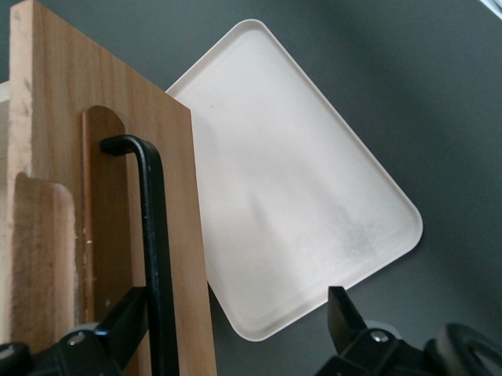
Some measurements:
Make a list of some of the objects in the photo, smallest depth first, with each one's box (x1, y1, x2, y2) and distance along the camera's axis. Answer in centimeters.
wooden box: [0, 0, 216, 375], 13.2 cm
white plastic tray: [166, 20, 422, 341], 39.1 cm

